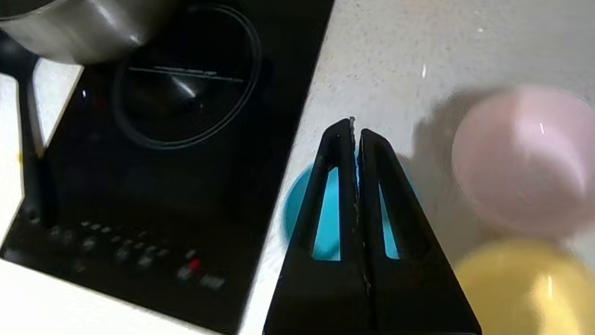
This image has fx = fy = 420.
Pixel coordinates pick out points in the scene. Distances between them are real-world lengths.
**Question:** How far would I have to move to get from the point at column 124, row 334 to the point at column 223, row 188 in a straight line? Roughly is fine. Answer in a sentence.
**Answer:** I get 0.17 meters.

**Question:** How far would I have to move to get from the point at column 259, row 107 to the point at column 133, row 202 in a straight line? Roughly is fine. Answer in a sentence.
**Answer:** I get 0.17 meters.

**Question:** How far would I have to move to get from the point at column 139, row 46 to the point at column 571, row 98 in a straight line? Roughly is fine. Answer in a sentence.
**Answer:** I get 0.45 meters.

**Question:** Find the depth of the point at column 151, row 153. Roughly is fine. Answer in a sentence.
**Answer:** I'd estimate 0.46 meters.

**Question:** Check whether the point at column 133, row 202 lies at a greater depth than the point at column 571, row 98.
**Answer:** yes

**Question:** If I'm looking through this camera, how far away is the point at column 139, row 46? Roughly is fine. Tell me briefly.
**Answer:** 0.49 meters, roughly.

